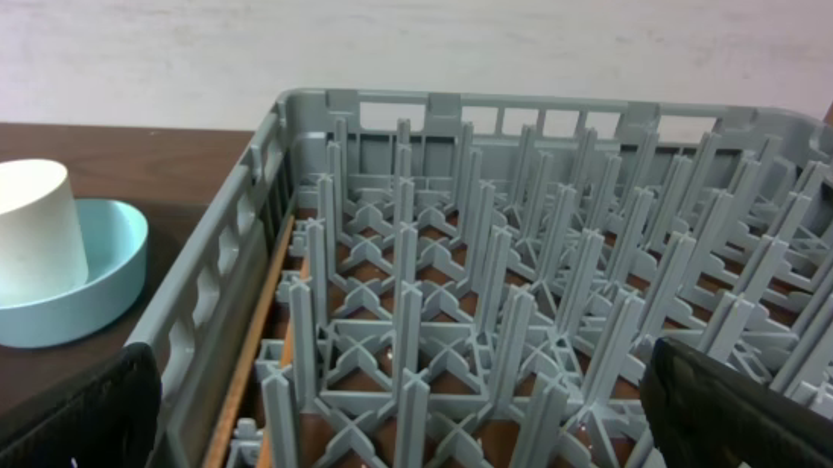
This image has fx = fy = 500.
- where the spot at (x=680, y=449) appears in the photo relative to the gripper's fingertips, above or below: Below.
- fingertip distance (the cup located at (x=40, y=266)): 0.29 metres.
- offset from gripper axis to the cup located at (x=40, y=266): Left: 0.21 metres and down: 0.09 metres.
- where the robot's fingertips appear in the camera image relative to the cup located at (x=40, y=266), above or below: Below.
